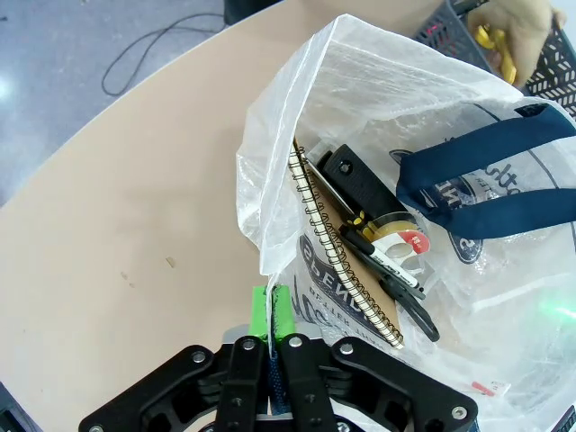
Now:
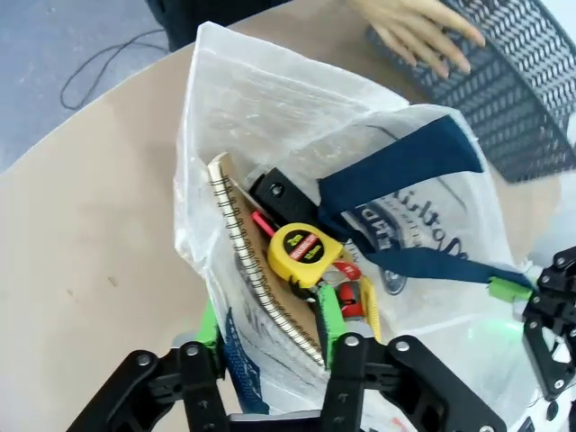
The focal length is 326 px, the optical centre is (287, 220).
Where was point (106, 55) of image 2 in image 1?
[146, 41]
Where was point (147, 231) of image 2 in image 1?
[204, 212]
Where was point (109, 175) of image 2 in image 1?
[163, 155]
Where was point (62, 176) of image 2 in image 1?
[113, 158]
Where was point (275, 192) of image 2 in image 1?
[343, 169]
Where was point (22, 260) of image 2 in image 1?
[71, 245]
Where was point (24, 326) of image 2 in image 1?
[74, 312]
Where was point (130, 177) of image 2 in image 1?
[186, 157]
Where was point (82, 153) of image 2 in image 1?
[134, 134]
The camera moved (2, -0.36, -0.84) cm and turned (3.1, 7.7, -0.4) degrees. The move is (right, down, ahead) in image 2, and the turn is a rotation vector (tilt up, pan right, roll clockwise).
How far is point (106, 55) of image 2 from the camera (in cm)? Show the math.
Match in image 1: (146, 41)
Lens distortion: too large to triangulate
Estimated depth ≈ 105.0 cm
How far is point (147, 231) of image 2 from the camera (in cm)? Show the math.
Match in image 1: (204, 212)
Lens distortion: too large to triangulate
Estimated depth ≈ 33.3 cm
